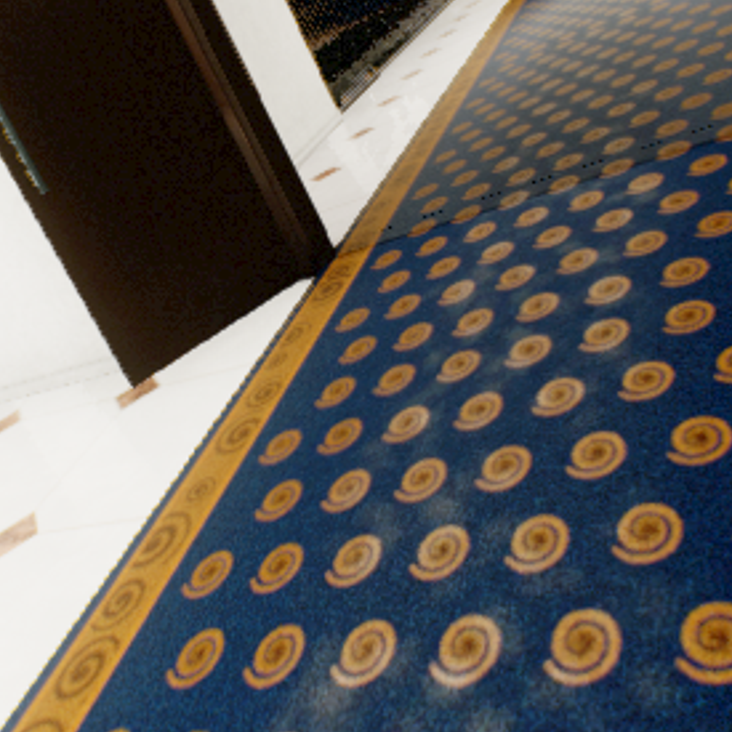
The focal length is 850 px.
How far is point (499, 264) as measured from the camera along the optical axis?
8.85 ft

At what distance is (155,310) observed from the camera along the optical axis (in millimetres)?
3099

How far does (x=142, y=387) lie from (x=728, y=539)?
2155 mm

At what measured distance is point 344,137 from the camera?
562cm

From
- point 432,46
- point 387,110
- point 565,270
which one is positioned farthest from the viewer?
point 432,46

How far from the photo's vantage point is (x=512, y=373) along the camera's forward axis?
212 centimetres

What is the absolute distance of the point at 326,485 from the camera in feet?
6.68

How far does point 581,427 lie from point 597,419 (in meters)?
0.04

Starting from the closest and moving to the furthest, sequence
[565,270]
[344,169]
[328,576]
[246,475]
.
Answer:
[328,576]
[246,475]
[565,270]
[344,169]

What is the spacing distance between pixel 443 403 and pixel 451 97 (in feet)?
11.6

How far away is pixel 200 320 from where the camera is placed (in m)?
3.20

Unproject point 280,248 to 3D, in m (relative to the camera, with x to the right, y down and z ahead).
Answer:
(-0.34, -0.47, 3.30)

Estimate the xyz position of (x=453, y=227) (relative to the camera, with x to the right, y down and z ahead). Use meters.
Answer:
(0.31, -0.52, 3.15)

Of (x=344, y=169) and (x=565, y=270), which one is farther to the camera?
(x=344, y=169)

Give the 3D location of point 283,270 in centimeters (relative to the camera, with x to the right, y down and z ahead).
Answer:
(-33, -39, 333)

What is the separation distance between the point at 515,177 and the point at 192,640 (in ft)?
7.35

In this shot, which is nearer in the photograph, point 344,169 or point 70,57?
point 70,57

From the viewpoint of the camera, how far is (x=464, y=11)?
8.78 meters

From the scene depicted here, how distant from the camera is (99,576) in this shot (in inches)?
83.3

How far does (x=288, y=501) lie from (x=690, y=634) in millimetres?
938

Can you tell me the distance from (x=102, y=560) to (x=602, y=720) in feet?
4.31

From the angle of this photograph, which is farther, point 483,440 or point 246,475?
point 246,475

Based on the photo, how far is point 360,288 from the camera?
302 centimetres
